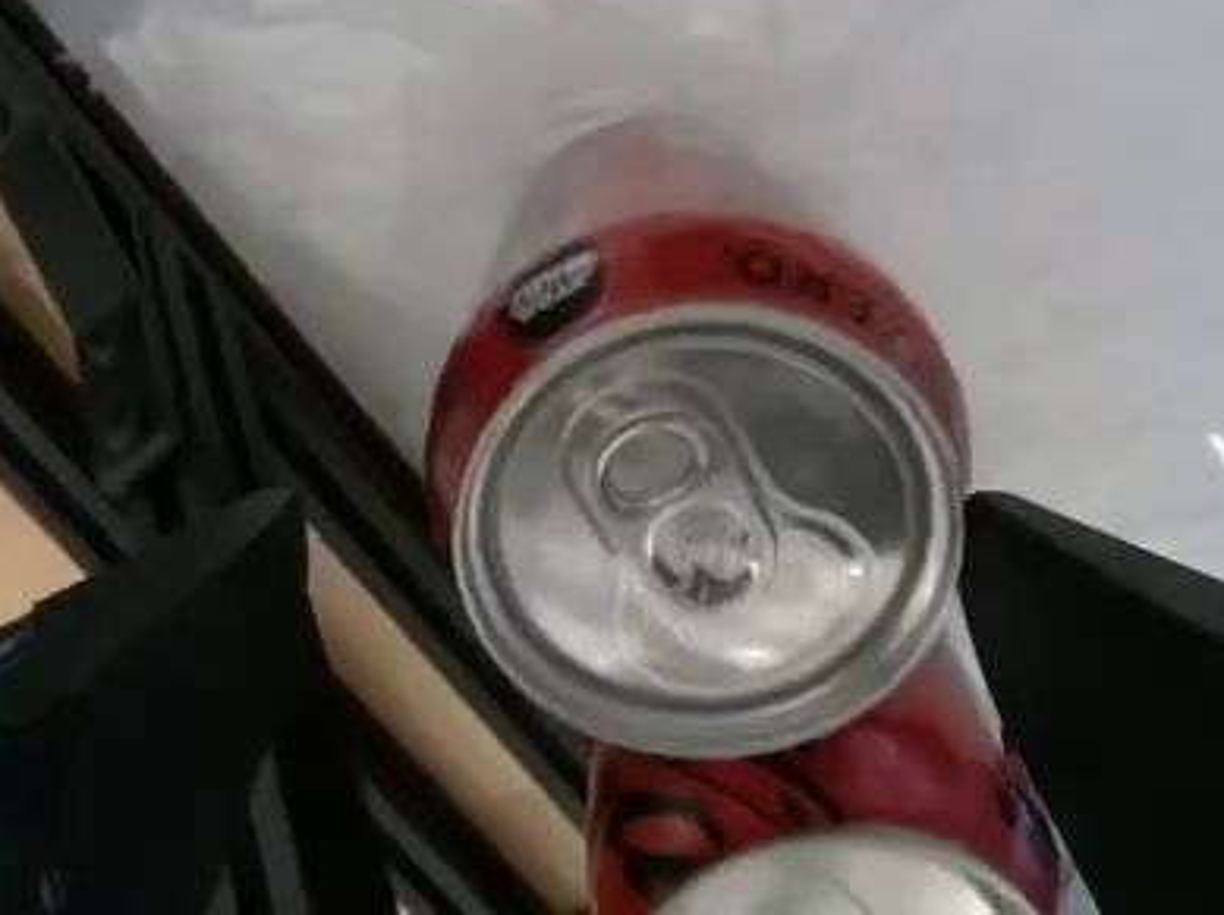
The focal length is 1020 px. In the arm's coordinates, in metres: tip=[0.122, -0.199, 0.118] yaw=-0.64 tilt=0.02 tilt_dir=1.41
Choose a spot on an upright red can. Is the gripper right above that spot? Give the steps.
Upright red can: at (700, 523)
Going straight down, the gripper lands at: (593, 490)
Offset right in the image ≈ 0.012 m
Offset up in the image ≈ -0.003 m
Image right, in the arm's axes = (cos(yaw), sin(yaw)) = (cos(-0.64), sin(-0.64)) = (0.802, -0.597)
Image up, in the arm's axes = (-sin(yaw), cos(yaw)) = (0.597, 0.802)
Move = offset right × image right + offset up × image up = 0.012 × (0.802, -0.597) + (-0.003) × (0.597, 0.802) = (0.008, -0.010) m
Goal = tip + move = (0.122, -0.199) + (0.008, -0.010) = (0.130, -0.209) m
Length of the move = √(0.008² + (-0.010)²) = 0.013 m
Lined up (within 0.02 m)? 0.013 < 0.02, so yes
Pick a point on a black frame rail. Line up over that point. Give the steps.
Black frame rail: at (92, 319)
Going straight down, the gripper lands at: (593, 490)
Offset right in the image ≈ -0.092 m
Offset up in the image ≈ -0.002 m
Image right, in the arm's axes = (cos(yaw), sin(yaw)) = (cos(-0.64), sin(-0.64)) = (0.802, -0.597)
Image up, in the arm's axes = (-sin(yaw), cos(yaw)) = (0.597, 0.802)
Move = offset right × image right + offset up × image up = -0.092 × (0.802, -0.597) + (-0.002) × (0.597, 0.802) = (-0.075, 0.053) m
Goal = tip + move = (0.122, -0.199) + (-0.075, 0.053) = (0.047, -0.146) m
Length of the move = √((-0.075)² + 0.053²) = 0.092 m
Already lined up (within 0.02 m)? 0.092 ≥ 0.02, so no
